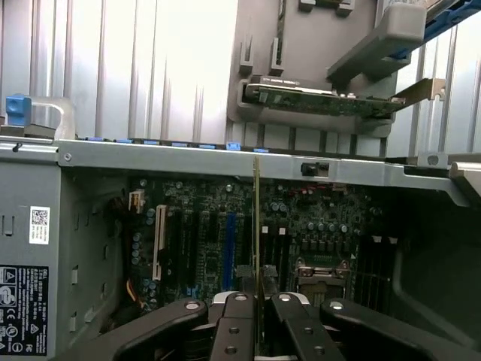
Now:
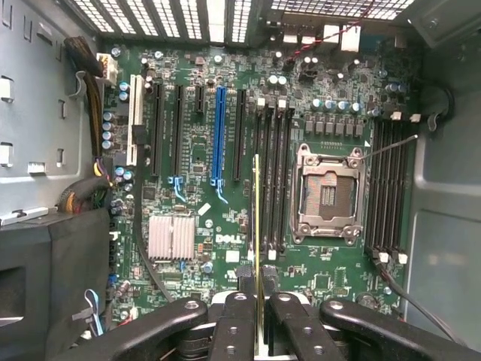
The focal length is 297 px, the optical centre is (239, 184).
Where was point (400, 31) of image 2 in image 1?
hidden
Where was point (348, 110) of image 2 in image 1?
[337, 229]
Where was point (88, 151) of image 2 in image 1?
[120, 269]
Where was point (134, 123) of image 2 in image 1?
[159, 247]
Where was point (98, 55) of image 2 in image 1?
[131, 194]
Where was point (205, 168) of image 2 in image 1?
[217, 278]
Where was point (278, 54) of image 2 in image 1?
[280, 187]
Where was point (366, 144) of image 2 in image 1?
[352, 257]
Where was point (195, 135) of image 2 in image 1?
[208, 251]
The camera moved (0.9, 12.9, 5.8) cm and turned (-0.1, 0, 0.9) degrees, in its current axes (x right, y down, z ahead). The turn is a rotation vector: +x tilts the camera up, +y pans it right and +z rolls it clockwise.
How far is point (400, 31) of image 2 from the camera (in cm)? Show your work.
Match in image 1: hidden, so can't triangulate
Depth by eye ≈ 27.9 cm
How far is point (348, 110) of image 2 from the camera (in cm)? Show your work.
Match in image 1: (337, 229)
Lens distortion: small
Corrected for the turn = (337, 229) rotated by (0.1, 0, -0.9) degrees = (338, 227)
Shift in y = 227 - 110 = 117 px
Pixels from centre = 227 - 184 = 43 px
Depth = (focal length * move down - pixels from centre * move ahead) / shift = (297 * 12.9 - 43 * 5.8) / 117 = (3831.3 - 249.4) / 117 = 3581.9 / 117 = 30.6 cm
